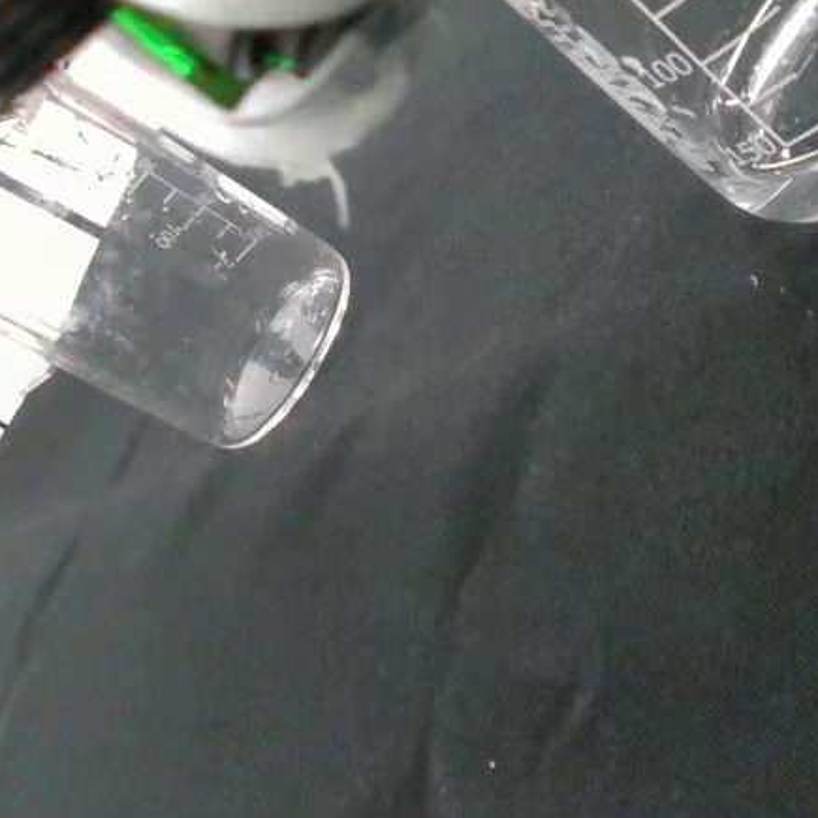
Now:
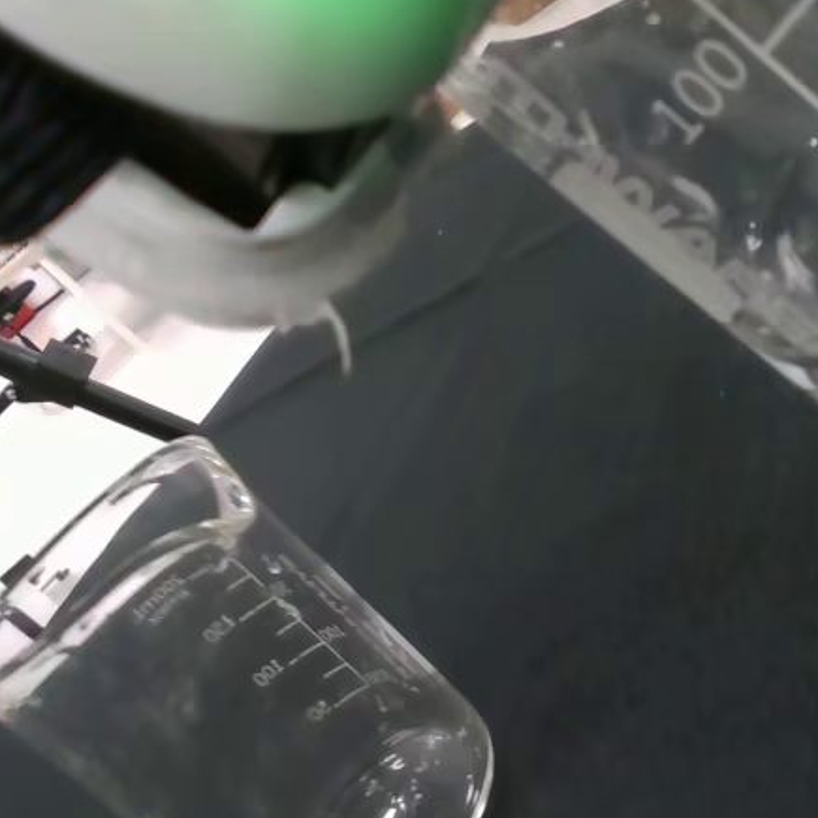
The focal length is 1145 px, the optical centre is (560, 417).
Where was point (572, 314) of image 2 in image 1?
out of view
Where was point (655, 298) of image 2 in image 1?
out of view
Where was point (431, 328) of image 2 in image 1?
out of view
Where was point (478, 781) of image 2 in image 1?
[331, 309]
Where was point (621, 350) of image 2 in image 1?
out of view
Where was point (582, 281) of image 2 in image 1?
out of view
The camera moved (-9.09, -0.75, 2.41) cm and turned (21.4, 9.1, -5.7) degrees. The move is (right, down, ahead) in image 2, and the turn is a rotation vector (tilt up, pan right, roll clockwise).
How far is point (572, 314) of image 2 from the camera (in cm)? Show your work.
Match in image 1: out of view, so can't triangulate
Estimated depth ≈ 43.9 cm
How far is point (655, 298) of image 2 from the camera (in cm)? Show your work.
Match in image 1: out of view, so can't triangulate
Estimated depth ≈ 40.2 cm
